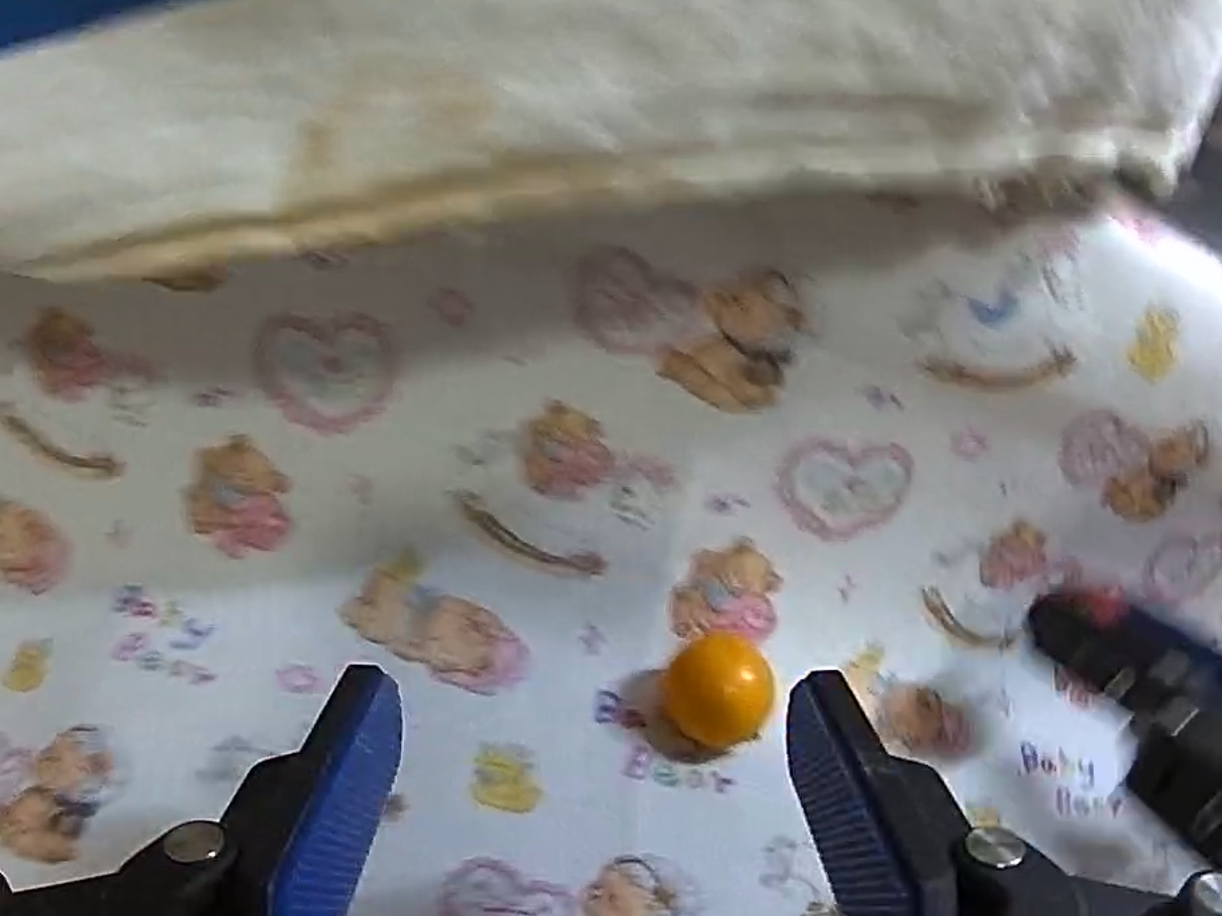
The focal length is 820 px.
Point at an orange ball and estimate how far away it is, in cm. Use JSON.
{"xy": [721, 690], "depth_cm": 18.8}
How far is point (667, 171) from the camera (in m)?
0.115
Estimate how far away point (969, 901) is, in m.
0.065
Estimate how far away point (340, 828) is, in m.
0.083
